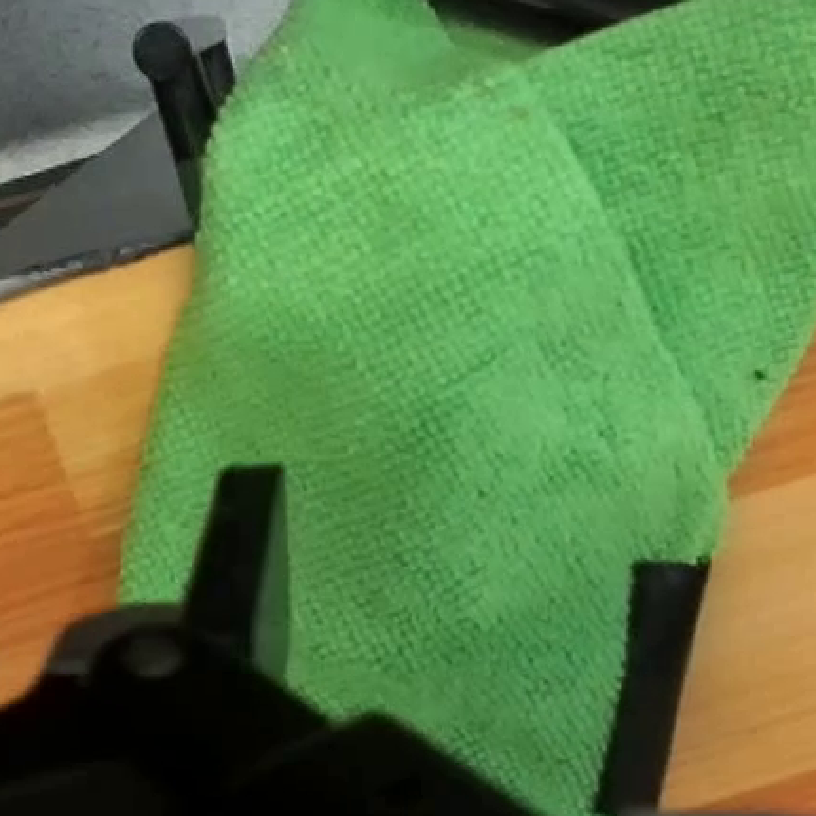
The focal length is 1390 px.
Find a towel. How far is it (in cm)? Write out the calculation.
Location: (522, 238)
Edges: (217, 127), (786, 375)
Size in the image = sqrt((786 - 217)**2 + (375 - 127)**2) = 621 px
Physical size ~ 10.6 cm
Depth = focal length * physical size / size in the image = 1390 * 10.6 / 621 = 23.7 cm
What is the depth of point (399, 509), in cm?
24.6
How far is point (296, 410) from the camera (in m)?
0.241
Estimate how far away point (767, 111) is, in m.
0.232
